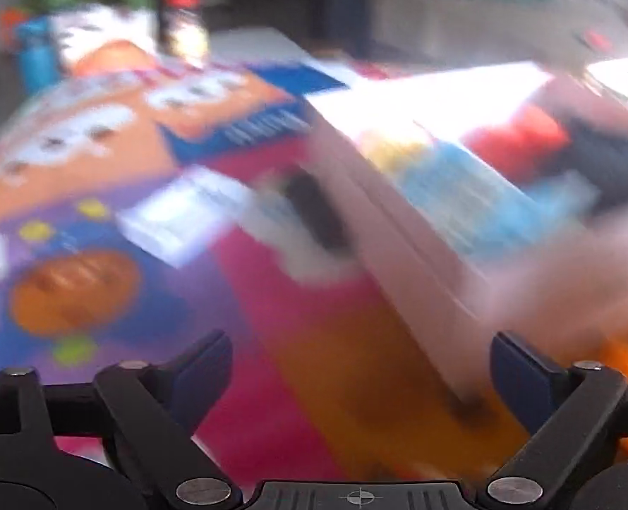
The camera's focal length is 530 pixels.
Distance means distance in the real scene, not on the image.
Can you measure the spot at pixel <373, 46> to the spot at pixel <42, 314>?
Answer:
202.1 centimetres
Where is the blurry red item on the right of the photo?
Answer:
The red item is inside the open pink box.
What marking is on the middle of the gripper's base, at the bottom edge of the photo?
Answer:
A circle with a cross through it
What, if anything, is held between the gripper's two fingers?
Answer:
Nothing is held between the gripper's fingers.
